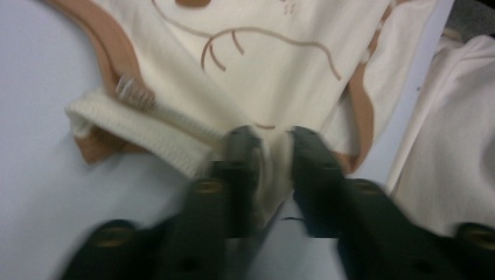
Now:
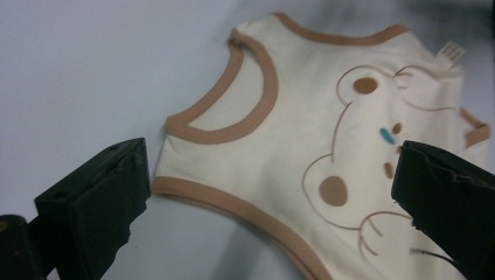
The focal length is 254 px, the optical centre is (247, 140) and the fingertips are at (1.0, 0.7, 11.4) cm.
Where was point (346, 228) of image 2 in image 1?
[191, 31]
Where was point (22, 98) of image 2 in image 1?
out of view
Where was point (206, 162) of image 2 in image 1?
out of view
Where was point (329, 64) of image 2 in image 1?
out of view
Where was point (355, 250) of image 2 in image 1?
[195, 57]
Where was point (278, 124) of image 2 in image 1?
out of view
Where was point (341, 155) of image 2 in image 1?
out of view
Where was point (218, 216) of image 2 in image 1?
out of view
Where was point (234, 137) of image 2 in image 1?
out of view
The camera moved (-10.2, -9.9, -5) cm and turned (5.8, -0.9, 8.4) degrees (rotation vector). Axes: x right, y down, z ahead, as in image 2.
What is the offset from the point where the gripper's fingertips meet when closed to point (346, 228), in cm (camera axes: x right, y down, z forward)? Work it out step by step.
Same point in image 1: (191, 31)
Lens distortion: small
Corrected for the turn = (191, 31) rotated by (-5.8, 0.9, -8.4) degrees = (184, 69)
Disparity in x = 184 - 346 = -162 px
Pixels from centre = 184 - 247 = -63 px
Depth = (focal length * move right - pixels from centre * move ahead) / disparity = (254 * (-10.2) - (-63) * (-5)) / (-162) = (-2590.8 - 315) / (-162) = -2905.8 / (-162) = 17.9 cm
Right of the camera = (x - centre x) * depth / focal length = (346 - 247) * 17.9 / 254 = 7.0 cm
Down from the camera = (y - centre y) * depth / focal length = (228 - 140) * 17.9 / 254 = 6.2 cm
Offset = (right, down, depth) - fingertips = (7.0, 6.2, 17.9) - (1.0, 0.7, 11.4) = (6.0, 5.5, 6.5) cm
Between the fingers? no
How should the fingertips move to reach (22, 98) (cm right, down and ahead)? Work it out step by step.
Same point in image 1: out of view, so can't triangulate
Estimated depth ~ 20.2 cm
Right of the camera ~ -18.1 cm
Down from the camera ~ -3.4 cm
Offset = (right, down, depth) - fingertips = (-18.1, -3.4, 20.2) - (1.0, 0.7, 11.4) = (-19.1, -4.1, 8.8) cm
Between the fingers? no
